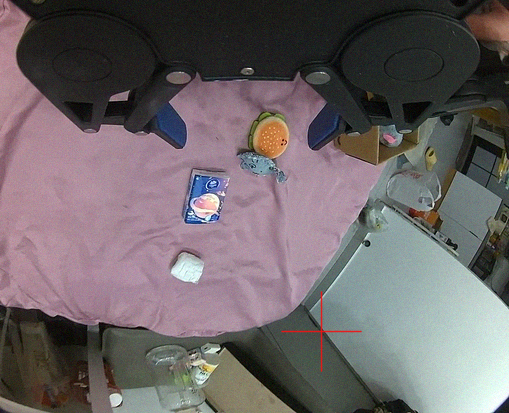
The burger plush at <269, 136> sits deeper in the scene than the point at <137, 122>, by 0.215 meters.
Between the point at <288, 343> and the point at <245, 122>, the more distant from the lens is the point at <288, 343>.
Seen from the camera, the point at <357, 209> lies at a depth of 0.504 meters.
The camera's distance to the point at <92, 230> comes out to 0.263 meters.
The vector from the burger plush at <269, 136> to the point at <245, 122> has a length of 0.036 meters.
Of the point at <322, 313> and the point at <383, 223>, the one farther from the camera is the point at <322, 313>.
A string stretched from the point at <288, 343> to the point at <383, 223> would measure 0.879 meters.
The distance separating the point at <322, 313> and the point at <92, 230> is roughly 1.587 meters.
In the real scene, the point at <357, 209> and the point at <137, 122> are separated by 0.517 meters, point to point.
